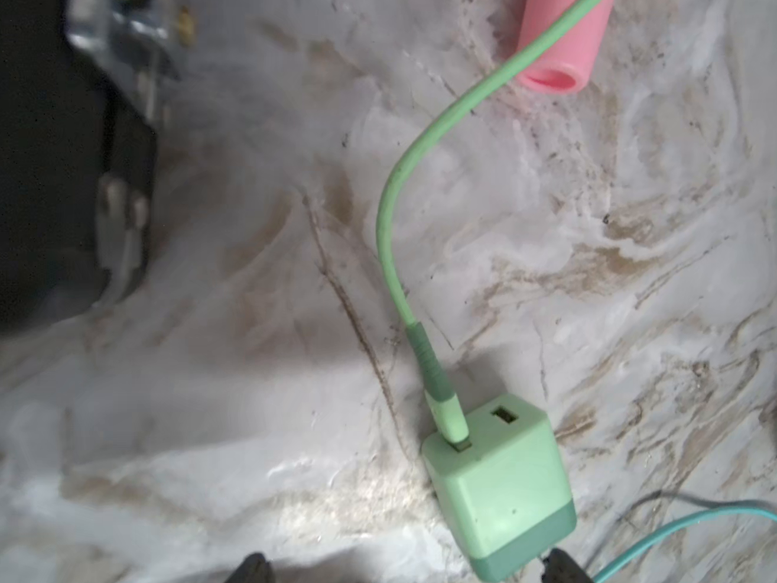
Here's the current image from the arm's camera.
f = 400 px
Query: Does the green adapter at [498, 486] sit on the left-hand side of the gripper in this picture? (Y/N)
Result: N
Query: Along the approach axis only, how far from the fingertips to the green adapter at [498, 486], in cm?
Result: 3.2
